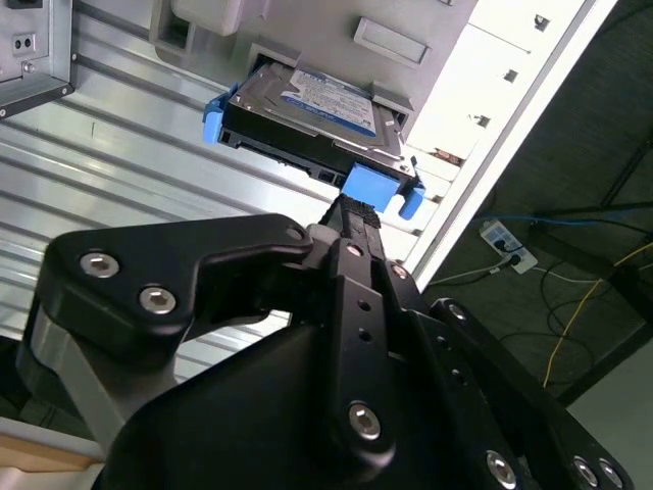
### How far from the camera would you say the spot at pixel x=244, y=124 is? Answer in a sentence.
From where the picture was taken, the spot at pixel x=244, y=124 is about 20 cm away.

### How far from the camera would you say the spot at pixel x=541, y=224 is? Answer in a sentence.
From where the picture was taken, the spot at pixel x=541, y=224 is about 129 cm away.

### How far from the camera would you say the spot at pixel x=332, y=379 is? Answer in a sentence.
From where the picture was taken, the spot at pixel x=332, y=379 is about 7 cm away.

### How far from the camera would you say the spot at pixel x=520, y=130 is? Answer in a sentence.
From where the picture was taken, the spot at pixel x=520, y=130 is about 35 cm away.

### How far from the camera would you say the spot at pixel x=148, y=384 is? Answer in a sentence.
From where the picture was taken, the spot at pixel x=148, y=384 is about 7 cm away.

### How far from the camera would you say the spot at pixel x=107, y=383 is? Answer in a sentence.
From where the picture was taken, the spot at pixel x=107, y=383 is about 7 cm away.

